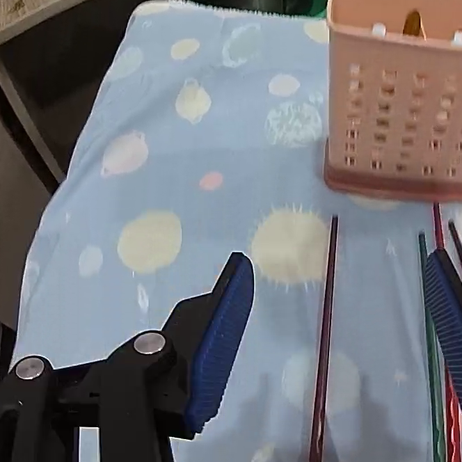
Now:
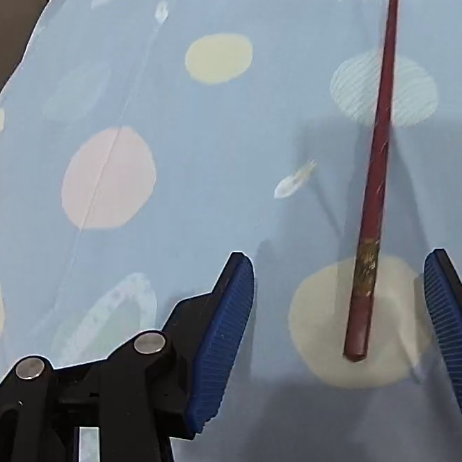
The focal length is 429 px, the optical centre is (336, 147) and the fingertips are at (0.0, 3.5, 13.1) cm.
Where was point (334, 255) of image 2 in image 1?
out of view
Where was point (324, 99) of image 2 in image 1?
[277, 383]
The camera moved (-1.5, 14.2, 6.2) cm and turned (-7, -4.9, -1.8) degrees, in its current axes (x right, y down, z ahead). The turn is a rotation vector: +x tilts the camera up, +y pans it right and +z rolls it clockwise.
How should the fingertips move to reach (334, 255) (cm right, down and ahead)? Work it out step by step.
In image 1: out of view, so can't triangulate
Depth ≈ 14.4 cm
Right of the camera = (x - centre x) * depth / focal length = (334 - 336) * 14.4 / 429 = -0.1 cm
Down from the camera = (y - centre y) * depth / focal length = (255 - 147) * 14.4 / 429 = 3.6 cm
From the fingertips = (right, down, depth) - fingertips = (-0.1, 3.6, 14.4) - (0.0, 3.5, 13.1) = (-0.1, 0.1, 1.3) cm
Between the fingers? maybe
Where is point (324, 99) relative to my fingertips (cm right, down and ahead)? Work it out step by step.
In image 1: (277, 383)
Lens distortion: too large to triangulate
Depth ≈ 18.6 cm
Right of the camera = (x - centre x) * depth / focal length = (324 - 336) * 18.6 / 429 = -0.5 cm
Down from the camera = (y - centre y) * depth / focal length = (99 - 147) * 18.6 / 429 = -2.1 cm
From the fingertips = (right, down, depth) - fingertips = (-0.5, -2.1, 18.6) - (0.0, 3.5, 13.1) = (-0.5, -5.6, 5.5) cm
Between the fingers? no
